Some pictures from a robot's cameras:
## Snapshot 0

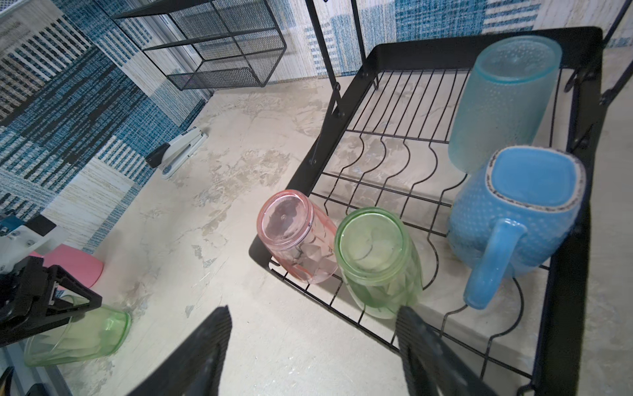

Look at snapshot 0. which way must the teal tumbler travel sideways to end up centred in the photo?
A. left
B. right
A

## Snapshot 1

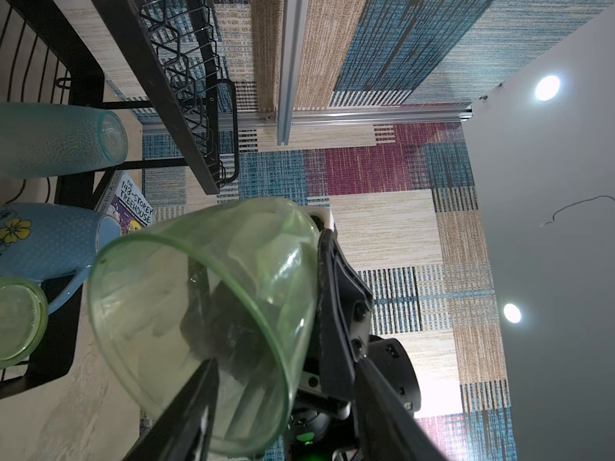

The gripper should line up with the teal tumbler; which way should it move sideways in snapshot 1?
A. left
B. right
A

